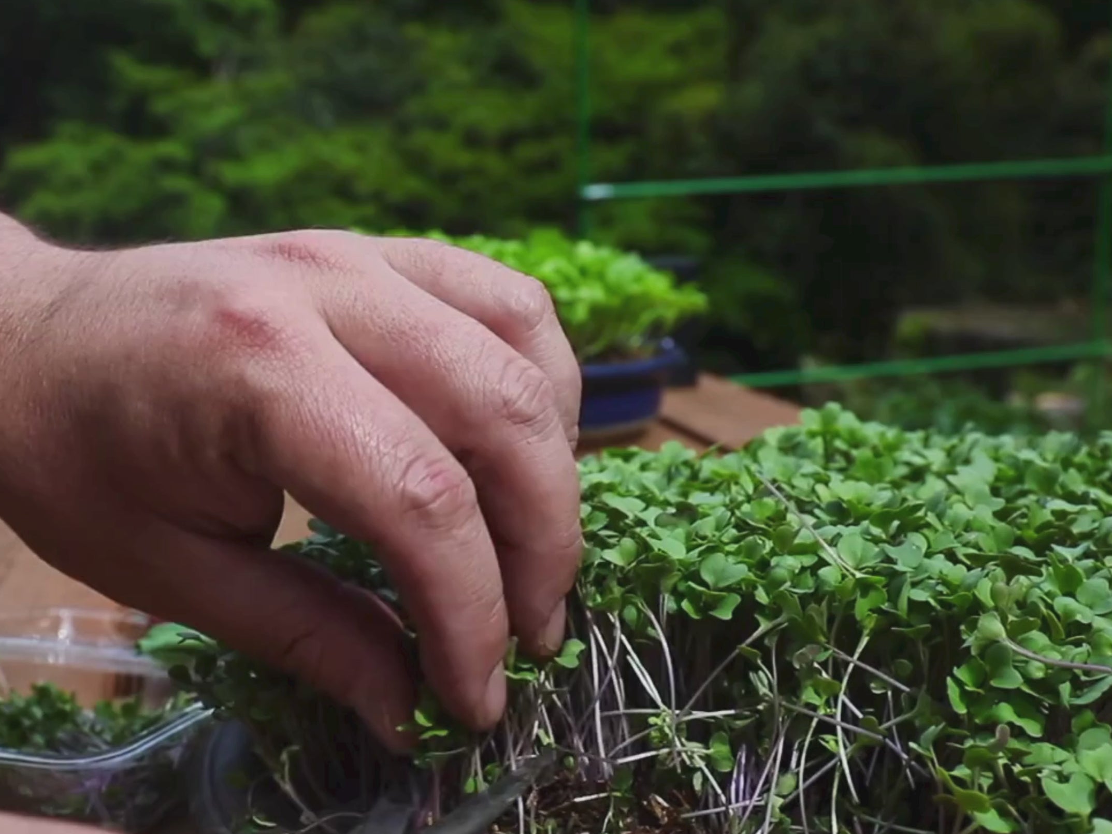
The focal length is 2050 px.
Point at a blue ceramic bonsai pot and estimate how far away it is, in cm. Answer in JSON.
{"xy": [631, 390], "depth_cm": 81.1}
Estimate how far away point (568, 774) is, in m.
0.437
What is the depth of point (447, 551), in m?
0.412
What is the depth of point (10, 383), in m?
0.468
